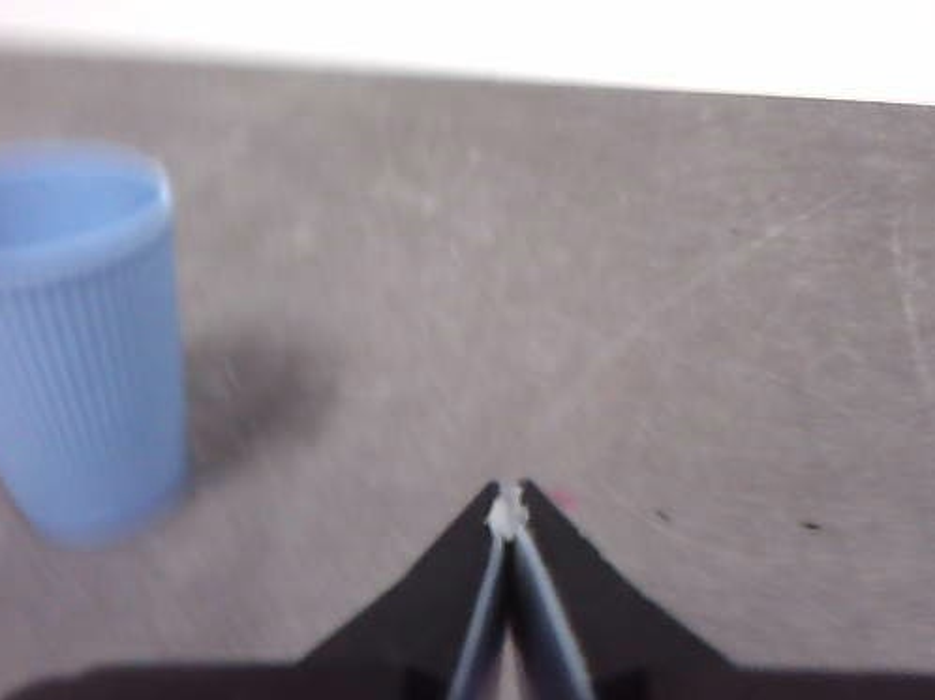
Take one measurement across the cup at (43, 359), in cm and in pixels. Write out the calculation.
Real size ≈ 12.9 cm
Opposite edges: (28, 150), (57, 539)
Size in the image = √((57 − 28)² + (539 − 150)²) = 390 px
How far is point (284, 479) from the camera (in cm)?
31.2
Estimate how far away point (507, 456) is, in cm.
32.6
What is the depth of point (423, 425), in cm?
34.1
